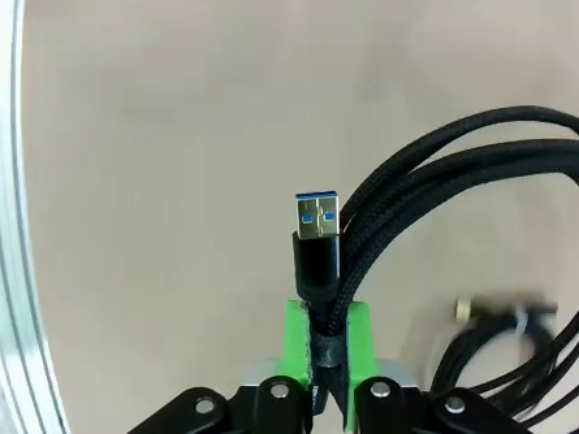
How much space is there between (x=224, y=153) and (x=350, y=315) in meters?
0.190

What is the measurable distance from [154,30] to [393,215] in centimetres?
22.0

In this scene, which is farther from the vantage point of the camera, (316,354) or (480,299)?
(480,299)

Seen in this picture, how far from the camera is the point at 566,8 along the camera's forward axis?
0.309 meters

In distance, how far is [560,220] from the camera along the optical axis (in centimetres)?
35.6

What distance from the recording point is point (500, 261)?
358mm

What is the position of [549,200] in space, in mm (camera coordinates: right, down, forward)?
(215, -14, 350)

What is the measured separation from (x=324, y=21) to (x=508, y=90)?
0.486 feet

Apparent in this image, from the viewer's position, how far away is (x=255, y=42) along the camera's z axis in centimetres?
29.2

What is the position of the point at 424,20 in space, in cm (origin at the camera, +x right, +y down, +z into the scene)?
(9.3, -13.8, 30.1)

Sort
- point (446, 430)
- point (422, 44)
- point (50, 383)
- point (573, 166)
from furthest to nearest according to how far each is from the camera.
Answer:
1. point (50, 383)
2. point (422, 44)
3. point (573, 166)
4. point (446, 430)

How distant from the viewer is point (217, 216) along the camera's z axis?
1.047ft

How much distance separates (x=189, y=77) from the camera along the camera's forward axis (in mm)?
293

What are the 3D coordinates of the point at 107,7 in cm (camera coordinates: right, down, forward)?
(-12.1, -13.7, 27.3)

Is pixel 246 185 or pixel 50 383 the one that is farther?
pixel 50 383

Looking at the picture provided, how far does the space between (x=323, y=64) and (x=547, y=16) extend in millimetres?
188

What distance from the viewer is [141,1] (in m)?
0.275

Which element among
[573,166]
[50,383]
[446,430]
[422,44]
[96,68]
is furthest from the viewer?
[50,383]

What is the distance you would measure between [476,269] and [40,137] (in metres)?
0.341

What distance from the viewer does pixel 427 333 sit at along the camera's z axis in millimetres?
365

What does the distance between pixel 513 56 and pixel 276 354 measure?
29.1 cm

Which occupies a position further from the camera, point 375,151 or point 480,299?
point 480,299

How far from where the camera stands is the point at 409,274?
13.74 inches
